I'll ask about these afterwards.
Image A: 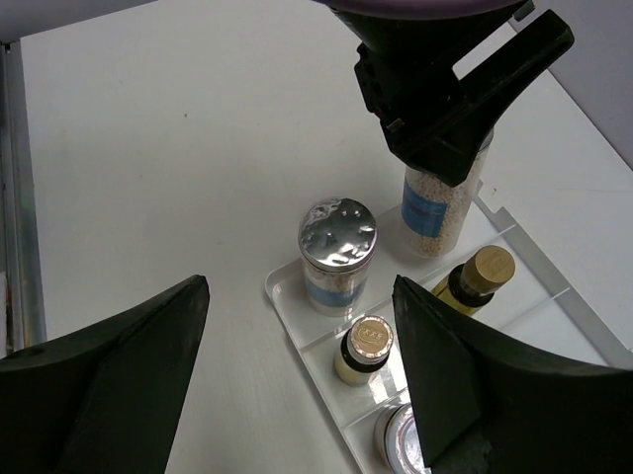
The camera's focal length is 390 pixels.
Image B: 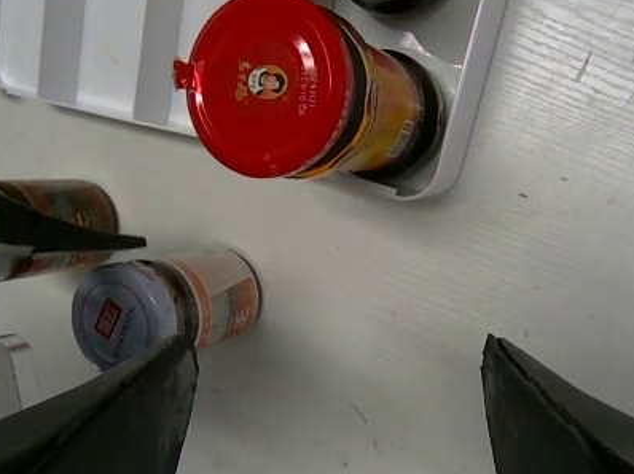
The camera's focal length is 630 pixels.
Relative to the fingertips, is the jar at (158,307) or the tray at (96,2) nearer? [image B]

Looks like the jar.

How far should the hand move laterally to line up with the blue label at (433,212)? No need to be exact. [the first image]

It comes to 11 cm right.

